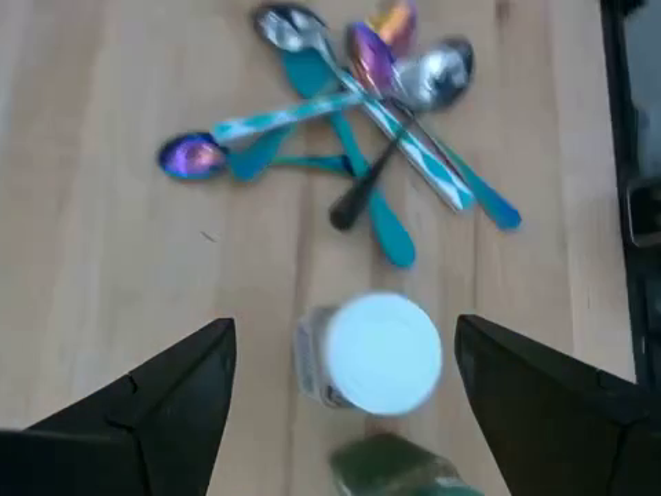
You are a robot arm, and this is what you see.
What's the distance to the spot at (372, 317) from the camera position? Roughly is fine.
Its depth is about 173 mm.
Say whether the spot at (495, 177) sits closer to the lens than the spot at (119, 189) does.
no
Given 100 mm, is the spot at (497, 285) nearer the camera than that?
no
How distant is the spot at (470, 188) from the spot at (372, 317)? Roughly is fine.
Approximately 171 mm.
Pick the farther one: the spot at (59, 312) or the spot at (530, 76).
That would be the spot at (530, 76).
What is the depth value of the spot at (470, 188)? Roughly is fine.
Roughly 309 mm.
